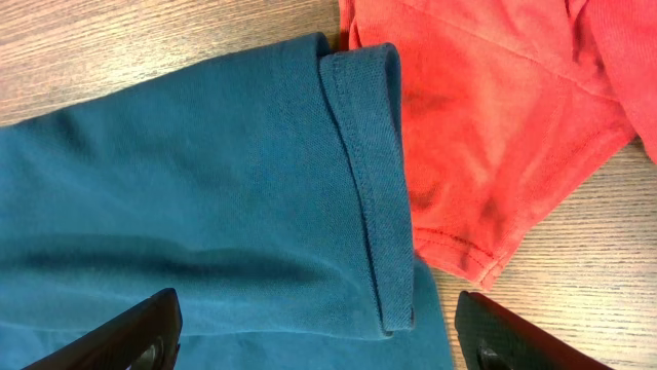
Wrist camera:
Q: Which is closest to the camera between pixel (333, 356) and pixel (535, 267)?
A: pixel (535, 267)
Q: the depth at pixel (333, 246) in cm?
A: 16.6 cm
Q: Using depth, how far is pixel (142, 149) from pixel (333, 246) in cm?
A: 12.4 cm
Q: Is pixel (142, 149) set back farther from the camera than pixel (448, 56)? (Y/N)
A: Y
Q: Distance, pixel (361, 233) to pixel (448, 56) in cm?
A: 8.7 cm
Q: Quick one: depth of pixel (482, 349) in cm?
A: 8.1 cm
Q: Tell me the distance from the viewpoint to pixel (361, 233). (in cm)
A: 15.2 cm
